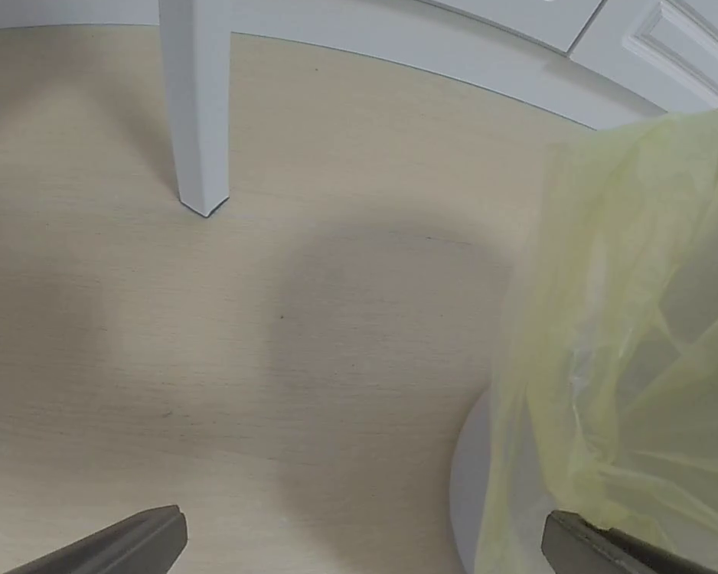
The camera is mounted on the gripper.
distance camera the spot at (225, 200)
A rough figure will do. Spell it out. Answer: Two hundred seventy-two millimetres
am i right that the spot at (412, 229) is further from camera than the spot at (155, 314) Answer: Yes
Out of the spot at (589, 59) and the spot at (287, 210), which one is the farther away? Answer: The spot at (589, 59)
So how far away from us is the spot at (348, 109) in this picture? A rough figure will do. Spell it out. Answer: Three hundred sixty-four millimetres
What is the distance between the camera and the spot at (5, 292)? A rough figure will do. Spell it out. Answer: One hundred ninety-eight millimetres
